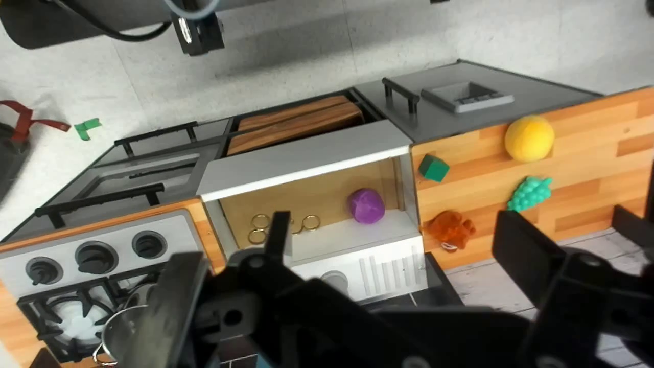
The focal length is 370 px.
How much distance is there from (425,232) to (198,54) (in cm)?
44.2

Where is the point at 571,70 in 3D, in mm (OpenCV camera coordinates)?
(742, -349, 1145)

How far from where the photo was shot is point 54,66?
105.6 cm

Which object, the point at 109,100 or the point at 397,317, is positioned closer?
the point at 397,317

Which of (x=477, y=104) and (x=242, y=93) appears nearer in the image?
(x=477, y=104)

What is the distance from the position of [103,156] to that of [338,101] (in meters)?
0.668

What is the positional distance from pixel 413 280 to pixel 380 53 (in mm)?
687

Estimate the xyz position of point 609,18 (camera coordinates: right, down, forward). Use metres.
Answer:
(0.818, -0.485, 1.091)

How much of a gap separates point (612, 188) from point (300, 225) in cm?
54.9

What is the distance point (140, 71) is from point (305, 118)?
1.752ft

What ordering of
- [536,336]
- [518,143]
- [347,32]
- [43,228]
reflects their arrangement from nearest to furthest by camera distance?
[536,336] → [518,143] → [43,228] → [347,32]

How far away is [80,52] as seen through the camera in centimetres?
104.4

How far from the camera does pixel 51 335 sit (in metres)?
0.592

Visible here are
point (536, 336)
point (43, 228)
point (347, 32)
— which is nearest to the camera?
point (536, 336)

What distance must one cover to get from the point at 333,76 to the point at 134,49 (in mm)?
556

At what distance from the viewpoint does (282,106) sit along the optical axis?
3.565 ft

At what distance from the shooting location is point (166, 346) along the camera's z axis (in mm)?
80

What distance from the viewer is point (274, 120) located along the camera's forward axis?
98.3cm

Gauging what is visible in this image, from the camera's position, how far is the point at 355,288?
25.61 inches

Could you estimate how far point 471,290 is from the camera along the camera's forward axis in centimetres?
60.7

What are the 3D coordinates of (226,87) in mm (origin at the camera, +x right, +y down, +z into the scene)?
(-295, -282, 1085)

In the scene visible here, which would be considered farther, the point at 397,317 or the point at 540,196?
the point at 540,196

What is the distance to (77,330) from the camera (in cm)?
59.7
